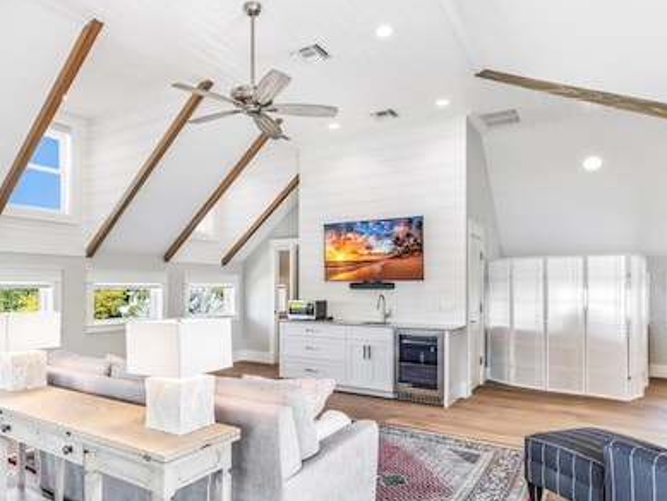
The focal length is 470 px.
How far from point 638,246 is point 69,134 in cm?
776

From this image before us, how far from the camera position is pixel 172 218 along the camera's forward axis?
20.9 ft

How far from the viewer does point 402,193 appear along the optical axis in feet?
20.7

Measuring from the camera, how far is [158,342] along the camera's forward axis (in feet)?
6.37

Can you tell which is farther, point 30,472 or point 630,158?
point 630,158

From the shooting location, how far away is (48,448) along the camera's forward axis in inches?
78.6

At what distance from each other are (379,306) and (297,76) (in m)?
3.08

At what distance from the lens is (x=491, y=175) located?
23.2 ft

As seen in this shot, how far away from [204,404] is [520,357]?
18.5 feet

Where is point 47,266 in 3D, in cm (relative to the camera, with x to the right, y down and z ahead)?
(-349, 20, 532)

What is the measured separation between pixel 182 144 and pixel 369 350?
336 centimetres

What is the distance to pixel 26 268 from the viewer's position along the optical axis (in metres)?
5.12

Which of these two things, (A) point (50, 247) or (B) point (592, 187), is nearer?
(A) point (50, 247)

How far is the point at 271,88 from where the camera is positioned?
3.49 m

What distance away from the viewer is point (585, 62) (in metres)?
3.90

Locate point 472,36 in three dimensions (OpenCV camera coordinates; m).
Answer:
(1.13, -1.78, 4.28)

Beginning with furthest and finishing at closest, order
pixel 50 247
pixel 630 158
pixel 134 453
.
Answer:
pixel 630 158 → pixel 50 247 → pixel 134 453

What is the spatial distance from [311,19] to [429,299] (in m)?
3.59

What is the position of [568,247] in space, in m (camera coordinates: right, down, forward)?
(3.36, -0.01, 7.40)

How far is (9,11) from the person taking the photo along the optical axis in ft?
11.0

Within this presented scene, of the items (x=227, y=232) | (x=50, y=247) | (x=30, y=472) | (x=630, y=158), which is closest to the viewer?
(x=30, y=472)

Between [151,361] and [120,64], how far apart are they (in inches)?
142

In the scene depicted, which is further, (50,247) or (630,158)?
(630,158)
